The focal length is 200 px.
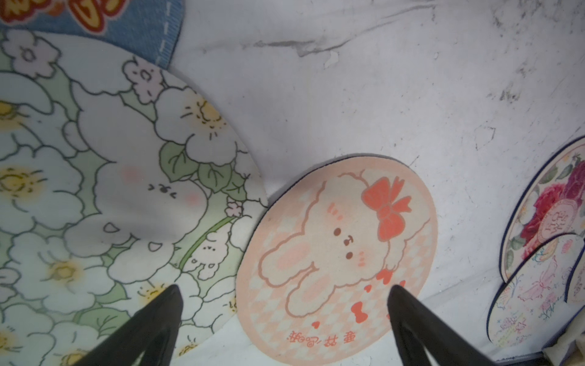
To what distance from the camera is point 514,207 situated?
0.689ft

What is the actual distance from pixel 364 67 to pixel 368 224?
0.10 metres

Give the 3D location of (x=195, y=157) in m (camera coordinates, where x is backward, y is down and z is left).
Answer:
(-0.108, -0.012, 0.049)

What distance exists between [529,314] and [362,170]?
14.85 inches

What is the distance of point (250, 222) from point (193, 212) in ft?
0.11

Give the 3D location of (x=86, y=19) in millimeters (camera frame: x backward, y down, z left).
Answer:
(-81, -60, 80)

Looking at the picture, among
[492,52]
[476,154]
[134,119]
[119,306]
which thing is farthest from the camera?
[476,154]

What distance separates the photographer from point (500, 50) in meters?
0.15

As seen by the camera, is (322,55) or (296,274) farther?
(296,274)

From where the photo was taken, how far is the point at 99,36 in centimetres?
8.4

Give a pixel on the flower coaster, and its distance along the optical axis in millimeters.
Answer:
(94, 190), 99 millimeters

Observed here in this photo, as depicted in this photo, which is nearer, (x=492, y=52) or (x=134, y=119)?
(x=134, y=119)

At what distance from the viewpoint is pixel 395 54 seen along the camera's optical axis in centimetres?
12.6

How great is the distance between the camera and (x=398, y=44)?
12.5 cm

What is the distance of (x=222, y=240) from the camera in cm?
12.6

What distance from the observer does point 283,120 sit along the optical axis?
0.386 feet

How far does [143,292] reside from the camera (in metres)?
0.12
